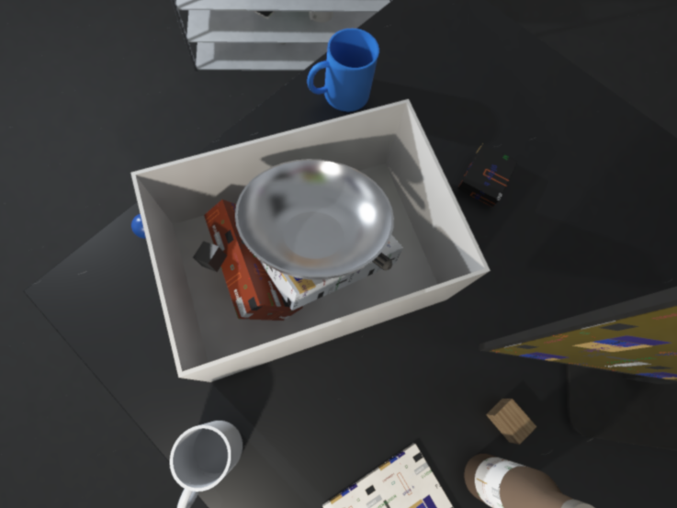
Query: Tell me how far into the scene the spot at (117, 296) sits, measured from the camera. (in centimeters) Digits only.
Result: 65.7
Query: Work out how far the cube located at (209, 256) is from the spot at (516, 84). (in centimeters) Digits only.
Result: 66.5
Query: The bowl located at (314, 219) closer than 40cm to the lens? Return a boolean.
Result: False
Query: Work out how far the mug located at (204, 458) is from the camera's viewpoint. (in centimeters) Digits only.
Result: 59.6
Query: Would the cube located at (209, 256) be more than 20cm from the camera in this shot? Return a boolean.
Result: True
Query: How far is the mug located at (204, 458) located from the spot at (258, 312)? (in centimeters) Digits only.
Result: 21.9
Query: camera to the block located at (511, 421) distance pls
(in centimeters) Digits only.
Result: 61.7
